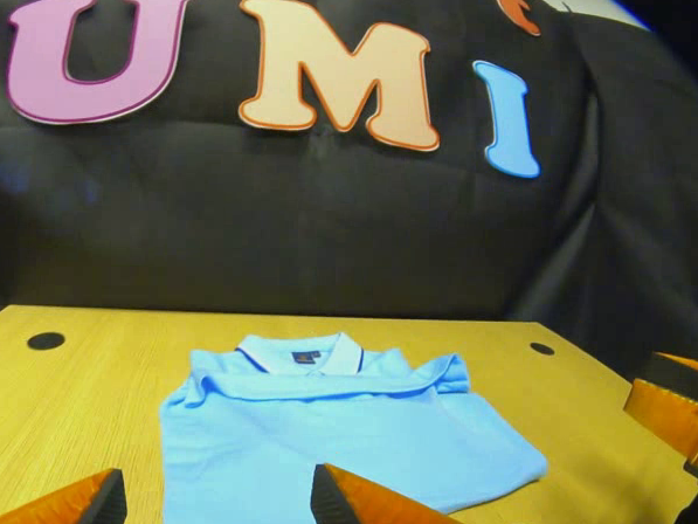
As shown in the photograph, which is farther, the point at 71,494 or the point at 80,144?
the point at 80,144

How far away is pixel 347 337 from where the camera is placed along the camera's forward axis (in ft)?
1.731

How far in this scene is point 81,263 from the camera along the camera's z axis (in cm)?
46.2

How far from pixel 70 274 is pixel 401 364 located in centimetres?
51.6

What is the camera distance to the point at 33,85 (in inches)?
14.18

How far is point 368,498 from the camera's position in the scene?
10.7cm

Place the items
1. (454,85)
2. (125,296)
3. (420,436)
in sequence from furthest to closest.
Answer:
(454,85) → (125,296) → (420,436)

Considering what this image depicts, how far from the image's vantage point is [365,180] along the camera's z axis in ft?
1.971

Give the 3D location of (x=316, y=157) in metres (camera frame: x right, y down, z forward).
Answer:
(-0.041, -0.184, 0.563)

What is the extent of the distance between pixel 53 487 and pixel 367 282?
1.849 ft

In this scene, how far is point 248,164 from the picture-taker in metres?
0.527

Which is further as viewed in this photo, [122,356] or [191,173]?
[191,173]

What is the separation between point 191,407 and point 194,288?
0.275 meters

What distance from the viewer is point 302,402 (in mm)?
367

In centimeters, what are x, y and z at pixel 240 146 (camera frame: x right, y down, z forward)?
(-14.6, -19.7, 51.6)

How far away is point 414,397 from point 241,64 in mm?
569

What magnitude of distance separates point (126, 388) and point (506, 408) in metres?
0.448

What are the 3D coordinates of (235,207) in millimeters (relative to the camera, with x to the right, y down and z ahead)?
(-163, -95, 535)

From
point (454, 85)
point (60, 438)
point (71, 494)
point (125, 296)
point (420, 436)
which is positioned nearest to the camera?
point (71, 494)

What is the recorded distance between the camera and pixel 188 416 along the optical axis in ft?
0.971

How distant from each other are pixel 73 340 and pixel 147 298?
150 mm

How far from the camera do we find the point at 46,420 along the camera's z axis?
226 millimetres

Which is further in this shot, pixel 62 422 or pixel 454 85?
pixel 454 85
